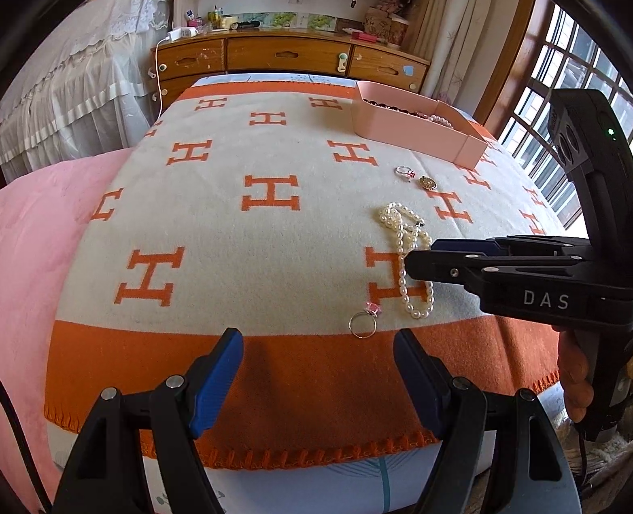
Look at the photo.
Depth of point (508,187) from the viewer (inches)? No need to be exact. Leave out the unit.
11

How far does point (125,134) lie from the point of view of this shot (inches)? No need to be exact. Leave out the unit.
31

Please tell me whether point (241,430) or point (185,256) is farther from the camera.
point (185,256)

How far does the camera sit from point (152,386) (inches)? No need to be exact. Leave out the unit.
4

How far does the camera sit from point (218,345) (inches)? No need to be exact. Leave out the unit.
4

Tell me the distance from the viewpoint to point (341,468). [inches] No need to be exact. Leave out the unit.
4

